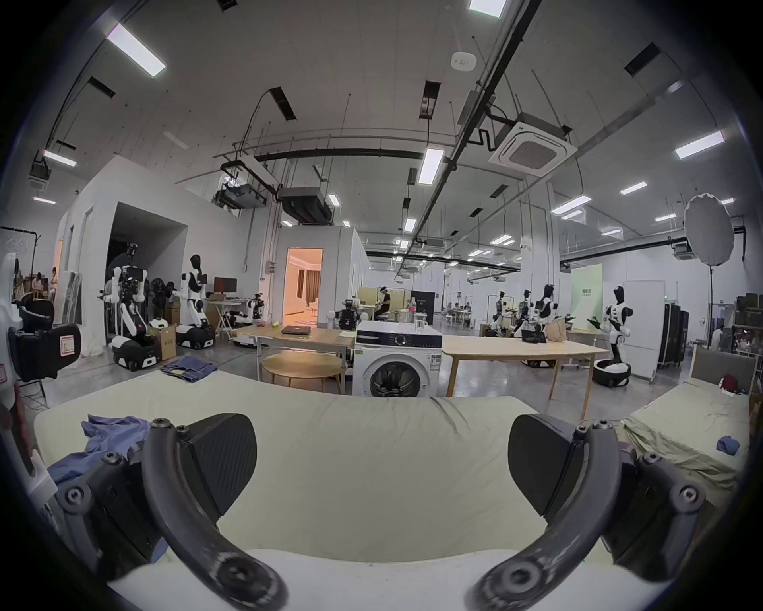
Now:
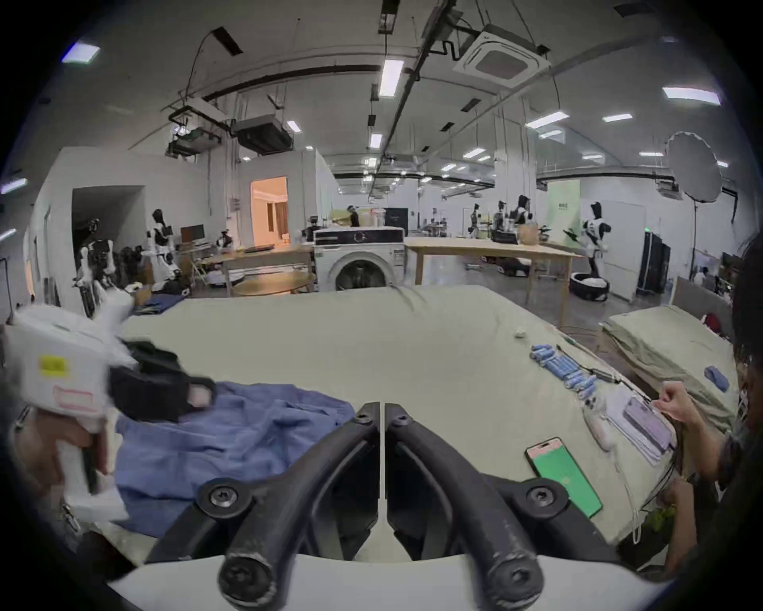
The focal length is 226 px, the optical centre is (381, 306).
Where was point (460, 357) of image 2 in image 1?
[497, 478]
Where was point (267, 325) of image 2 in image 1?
[316, 431]
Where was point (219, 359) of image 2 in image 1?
[273, 462]
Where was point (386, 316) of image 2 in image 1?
[430, 432]
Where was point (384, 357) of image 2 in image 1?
[433, 478]
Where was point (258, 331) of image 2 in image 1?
[308, 436]
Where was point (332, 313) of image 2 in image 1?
[379, 424]
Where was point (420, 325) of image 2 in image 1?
[461, 445]
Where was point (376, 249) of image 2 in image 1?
[415, 353]
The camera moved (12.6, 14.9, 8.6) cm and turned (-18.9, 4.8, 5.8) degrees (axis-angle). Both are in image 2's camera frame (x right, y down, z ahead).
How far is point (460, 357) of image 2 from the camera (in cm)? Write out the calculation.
Match in image 1: (497, 478)
Lens distortion: too large to triangulate
Estimated depth ≈ 53.1 cm
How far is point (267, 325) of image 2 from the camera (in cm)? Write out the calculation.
Match in image 1: (316, 431)
Lens distortion: too large to triangulate
Estimated depth ≈ 69.0 cm
